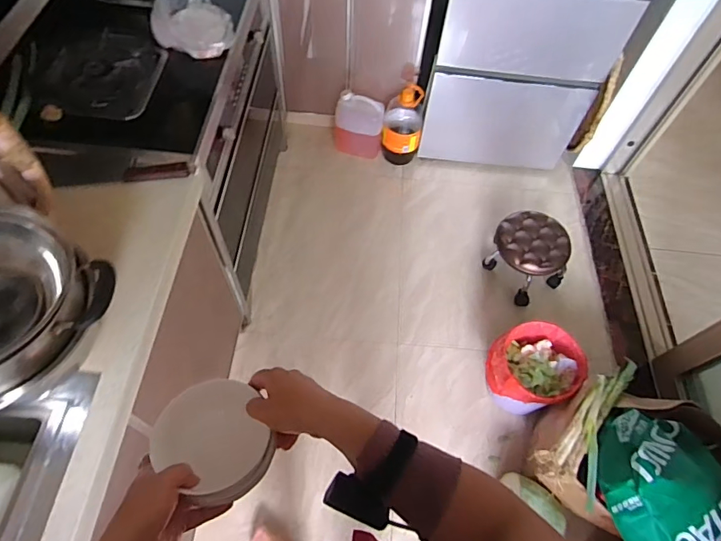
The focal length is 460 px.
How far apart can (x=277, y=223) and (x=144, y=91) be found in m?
0.76

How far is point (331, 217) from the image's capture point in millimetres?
1746

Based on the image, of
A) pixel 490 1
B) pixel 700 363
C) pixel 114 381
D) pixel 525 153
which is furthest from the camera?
pixel 490 1

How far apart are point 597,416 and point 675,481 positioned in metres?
0.22

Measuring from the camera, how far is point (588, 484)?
1.05 metres

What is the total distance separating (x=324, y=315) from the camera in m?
1.60

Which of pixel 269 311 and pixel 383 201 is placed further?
pixel 383 201

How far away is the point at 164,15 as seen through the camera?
1.06m

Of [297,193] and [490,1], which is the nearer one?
[297,193]

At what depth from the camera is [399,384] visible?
149.4 centimetres

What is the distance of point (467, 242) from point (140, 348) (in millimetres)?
1261

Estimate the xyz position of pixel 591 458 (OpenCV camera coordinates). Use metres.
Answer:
(0.560, 0.457, 1.077)

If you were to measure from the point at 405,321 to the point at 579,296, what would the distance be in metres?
0.65

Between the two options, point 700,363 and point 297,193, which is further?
point 297,193

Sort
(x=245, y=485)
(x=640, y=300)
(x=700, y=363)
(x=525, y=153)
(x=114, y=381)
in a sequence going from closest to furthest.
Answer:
(x=245, y=485), (x=114, y=381), (x=700, y=363), (x=640, y=300), (x=525, y=153)

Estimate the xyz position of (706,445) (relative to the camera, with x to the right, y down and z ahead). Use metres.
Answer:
(0.899, 0.456, 1.142)

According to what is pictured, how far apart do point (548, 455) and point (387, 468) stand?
0.76m

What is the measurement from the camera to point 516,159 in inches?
77.74

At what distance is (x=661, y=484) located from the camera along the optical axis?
95.9cm

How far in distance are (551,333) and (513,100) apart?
1099mm

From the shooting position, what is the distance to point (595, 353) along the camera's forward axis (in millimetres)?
1555

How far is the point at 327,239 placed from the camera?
5.668ft

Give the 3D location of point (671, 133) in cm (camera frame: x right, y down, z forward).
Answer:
(154.0, -67.7, 221.0)
